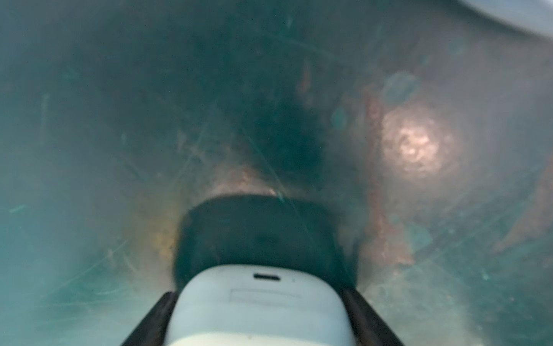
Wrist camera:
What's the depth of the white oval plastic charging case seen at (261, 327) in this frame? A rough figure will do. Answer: Estimated at 7 cm.
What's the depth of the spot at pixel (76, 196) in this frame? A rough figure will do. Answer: Estimated at 8 cm.
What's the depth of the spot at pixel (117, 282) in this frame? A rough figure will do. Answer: Estimated at 9 cm.
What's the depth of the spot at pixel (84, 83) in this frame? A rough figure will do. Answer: Estimated at 6 cm.
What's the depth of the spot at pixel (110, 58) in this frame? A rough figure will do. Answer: Estimated at 6 cm.
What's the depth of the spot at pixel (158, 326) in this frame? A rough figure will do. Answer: Estimated at 8 cm.
